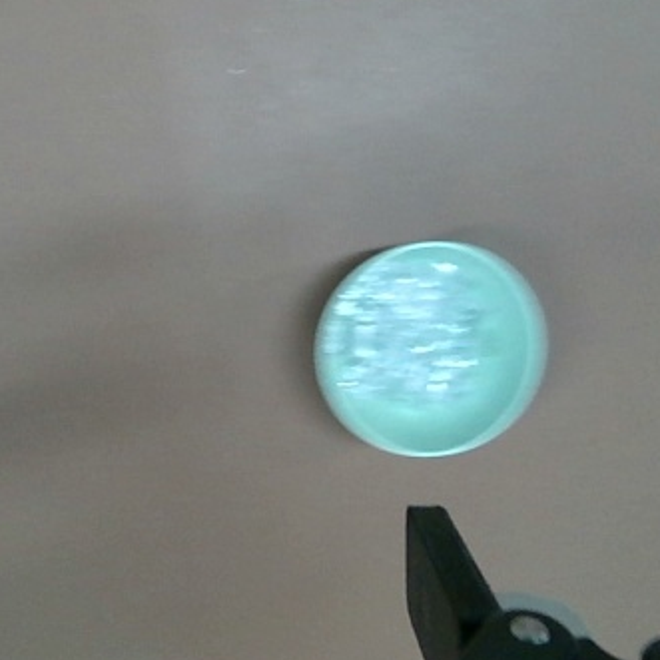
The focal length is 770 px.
distance camera to the pale green bowl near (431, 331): 50.1cm
TCP lateral offset to the pale green bowl: 13.8cm to the right
